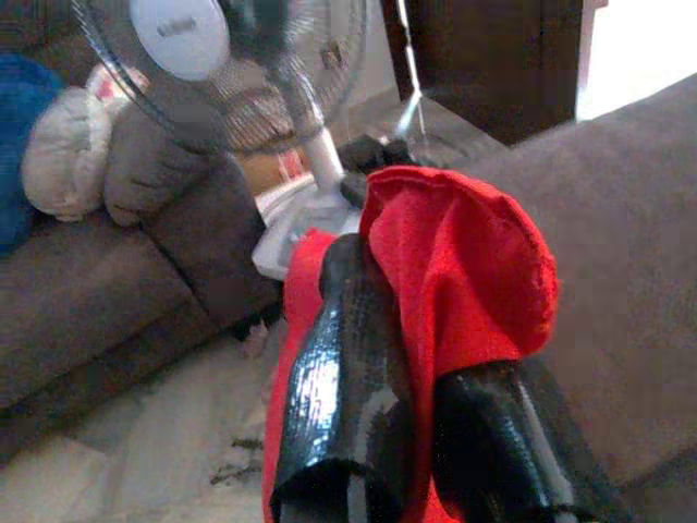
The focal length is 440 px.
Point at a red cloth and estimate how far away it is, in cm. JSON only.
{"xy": [465, 260], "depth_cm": 6.4}
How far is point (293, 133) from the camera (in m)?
0.57
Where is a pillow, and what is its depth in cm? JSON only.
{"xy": [150, 169], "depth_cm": 81.0}
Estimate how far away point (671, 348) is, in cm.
30.3
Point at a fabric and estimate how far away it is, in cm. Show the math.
Position in the image: (63, 163)
Edges: (57, 219), (74, 87)
Size in the image = sqrt((74 - 57)**2 + (219 - 87)**2) = 133 px
Real size ~ 28.0 cm
Distance from the camera = focal length * real size / size in the image = 440 * 28.0 / 133 = 92.6 cm
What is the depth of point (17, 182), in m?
0.85
